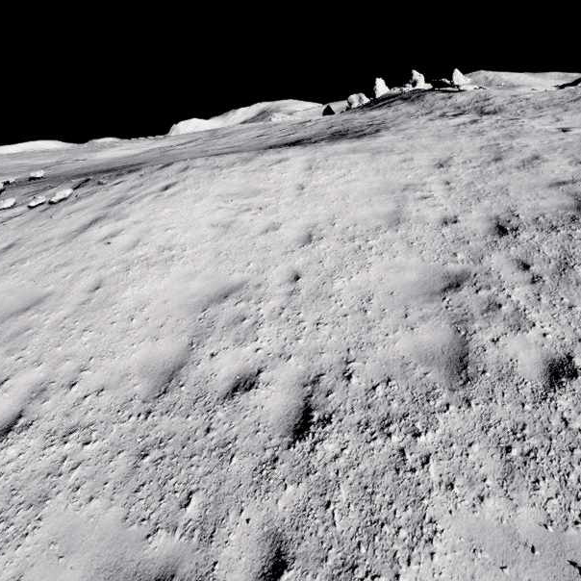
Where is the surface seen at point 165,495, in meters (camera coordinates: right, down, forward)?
(-1.36, 2.25, 3.35)

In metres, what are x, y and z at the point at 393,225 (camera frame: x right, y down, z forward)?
(2.37, -1.48, 7.02)

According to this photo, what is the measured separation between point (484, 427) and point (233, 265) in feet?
16.4

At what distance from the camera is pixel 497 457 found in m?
3.14

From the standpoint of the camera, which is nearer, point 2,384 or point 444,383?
point 444,383

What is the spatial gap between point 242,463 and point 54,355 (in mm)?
3888

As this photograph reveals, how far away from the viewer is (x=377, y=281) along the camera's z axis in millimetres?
5611

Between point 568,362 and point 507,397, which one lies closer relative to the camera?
point 507,397

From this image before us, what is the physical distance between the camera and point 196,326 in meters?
5.28

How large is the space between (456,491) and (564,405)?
5.62 ft

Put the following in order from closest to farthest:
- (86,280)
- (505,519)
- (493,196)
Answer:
1. (505,519)
2. (86,280)
3. (493,196)

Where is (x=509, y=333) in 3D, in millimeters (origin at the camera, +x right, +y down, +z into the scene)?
(3134, 615, 4339)

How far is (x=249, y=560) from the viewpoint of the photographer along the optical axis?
2806 millimetres

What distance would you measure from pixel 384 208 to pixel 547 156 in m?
6.77

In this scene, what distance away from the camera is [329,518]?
9.69 ft

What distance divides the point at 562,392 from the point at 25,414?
7.07 metres

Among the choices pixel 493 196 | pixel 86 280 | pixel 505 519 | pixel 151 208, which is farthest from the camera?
pixel 151 208

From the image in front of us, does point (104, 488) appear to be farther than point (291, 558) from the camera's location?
Yes

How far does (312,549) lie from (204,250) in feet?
19.0

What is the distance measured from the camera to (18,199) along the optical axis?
11.2m

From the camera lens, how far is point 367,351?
14.6 ft

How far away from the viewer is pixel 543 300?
4748mm

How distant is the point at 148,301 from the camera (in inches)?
231
